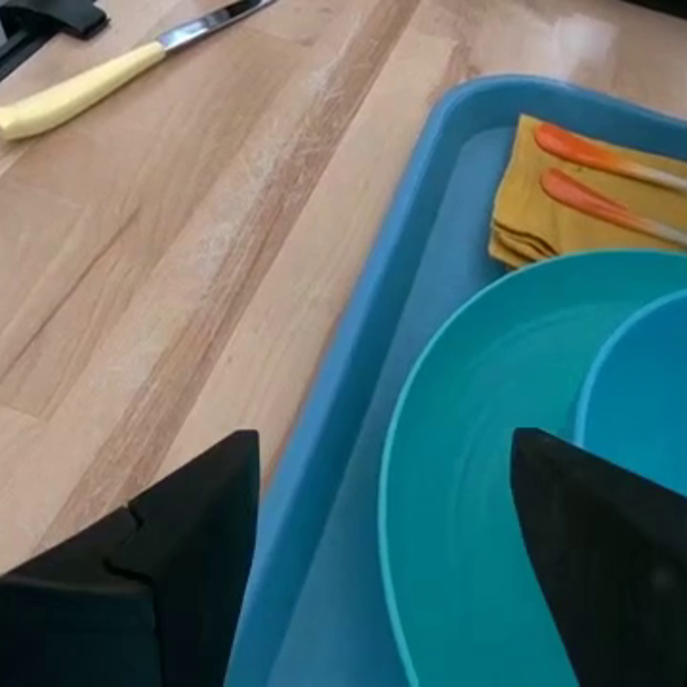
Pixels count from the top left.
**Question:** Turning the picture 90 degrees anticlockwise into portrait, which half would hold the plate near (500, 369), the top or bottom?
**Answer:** Top.

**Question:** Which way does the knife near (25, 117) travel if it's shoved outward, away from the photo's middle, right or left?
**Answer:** Left.

